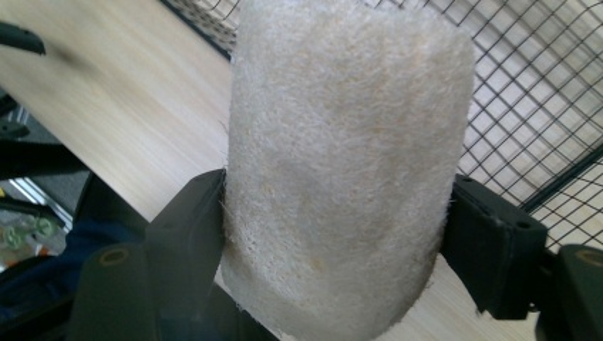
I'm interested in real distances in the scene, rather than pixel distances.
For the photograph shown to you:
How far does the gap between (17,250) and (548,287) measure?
1.74 metres

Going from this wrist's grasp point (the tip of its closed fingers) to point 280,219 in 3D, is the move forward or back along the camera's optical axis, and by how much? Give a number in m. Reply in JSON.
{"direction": "back", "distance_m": 0.040}

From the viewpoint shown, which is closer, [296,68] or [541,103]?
[296,68]

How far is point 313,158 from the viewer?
0.214ft

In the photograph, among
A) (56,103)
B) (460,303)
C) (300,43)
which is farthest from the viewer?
(56,103)

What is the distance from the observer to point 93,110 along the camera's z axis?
303 mm

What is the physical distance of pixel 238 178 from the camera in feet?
0.25

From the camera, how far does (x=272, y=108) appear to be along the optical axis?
6.5 centimetres

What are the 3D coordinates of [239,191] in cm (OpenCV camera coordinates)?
(-1.5, 0.5, 7.7)

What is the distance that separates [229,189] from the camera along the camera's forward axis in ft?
0.27

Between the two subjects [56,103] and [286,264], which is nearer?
[286,264]

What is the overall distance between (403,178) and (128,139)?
29.9 cm

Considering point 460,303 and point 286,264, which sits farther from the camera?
point 460,303

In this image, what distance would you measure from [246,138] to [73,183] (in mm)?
1434

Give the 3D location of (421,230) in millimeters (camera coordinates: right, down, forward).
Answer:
(30, 15, 76)

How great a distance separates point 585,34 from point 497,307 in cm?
20.8

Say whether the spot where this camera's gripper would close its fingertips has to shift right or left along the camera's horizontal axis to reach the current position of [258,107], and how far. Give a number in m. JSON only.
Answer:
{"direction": "left", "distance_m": 0.018}

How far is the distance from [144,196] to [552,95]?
34.3 cm

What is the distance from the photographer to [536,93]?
0.20m

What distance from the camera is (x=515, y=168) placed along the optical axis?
0.21m

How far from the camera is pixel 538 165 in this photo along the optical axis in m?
0.21

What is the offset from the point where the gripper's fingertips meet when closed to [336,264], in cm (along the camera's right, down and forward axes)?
(0.0, 1.6, -3.9)

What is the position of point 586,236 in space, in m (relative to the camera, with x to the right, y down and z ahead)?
(0.196, 0.046, 0.210)

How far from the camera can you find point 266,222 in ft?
0.24

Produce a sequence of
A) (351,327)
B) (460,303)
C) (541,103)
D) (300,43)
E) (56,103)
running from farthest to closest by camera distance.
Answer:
(56,103) > (460,303) > (541,103) > (351,327) > (300,43)

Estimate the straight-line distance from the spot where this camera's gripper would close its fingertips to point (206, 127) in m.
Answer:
0.19
